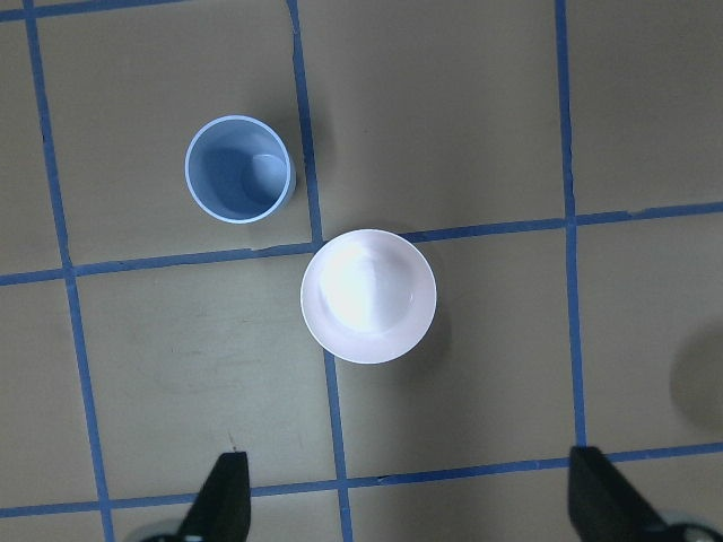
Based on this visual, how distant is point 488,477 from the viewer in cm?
53.5

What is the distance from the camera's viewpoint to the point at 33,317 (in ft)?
1.69

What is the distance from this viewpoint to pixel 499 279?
511 millimetres

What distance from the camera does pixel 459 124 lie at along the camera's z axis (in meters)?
0.49

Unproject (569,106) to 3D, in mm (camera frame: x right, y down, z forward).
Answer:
(185, -151, 490)

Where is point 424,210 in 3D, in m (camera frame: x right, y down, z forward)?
(0.051, -0.056, 0.502)

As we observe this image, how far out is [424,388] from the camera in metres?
0.52

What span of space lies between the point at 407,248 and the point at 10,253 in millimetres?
379

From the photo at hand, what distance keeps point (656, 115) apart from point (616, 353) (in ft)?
0.76

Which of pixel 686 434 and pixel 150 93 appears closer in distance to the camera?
pixel 150 93

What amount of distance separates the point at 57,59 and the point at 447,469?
539mm

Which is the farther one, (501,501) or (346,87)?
(501,501)

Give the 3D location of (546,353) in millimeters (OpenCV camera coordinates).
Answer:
(172, 83, 520)

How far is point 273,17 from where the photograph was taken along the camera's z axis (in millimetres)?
478

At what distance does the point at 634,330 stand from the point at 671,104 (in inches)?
8.52

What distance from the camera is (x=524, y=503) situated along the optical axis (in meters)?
0.54

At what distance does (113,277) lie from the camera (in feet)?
1.67

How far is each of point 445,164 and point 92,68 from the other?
0.34 m

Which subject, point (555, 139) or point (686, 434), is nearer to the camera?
point (555, 139)

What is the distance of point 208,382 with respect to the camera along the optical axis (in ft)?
1.71

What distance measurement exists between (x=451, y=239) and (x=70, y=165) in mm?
365
